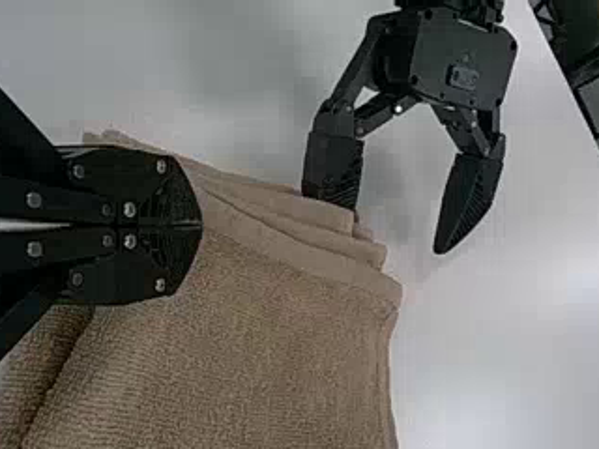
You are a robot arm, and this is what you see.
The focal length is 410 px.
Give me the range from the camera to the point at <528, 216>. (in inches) 15.9 in
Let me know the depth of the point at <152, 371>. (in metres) 0.190 m
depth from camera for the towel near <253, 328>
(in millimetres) 221 mm
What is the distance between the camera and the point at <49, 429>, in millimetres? 169 mm
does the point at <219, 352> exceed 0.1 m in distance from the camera Yes
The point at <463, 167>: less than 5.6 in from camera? No
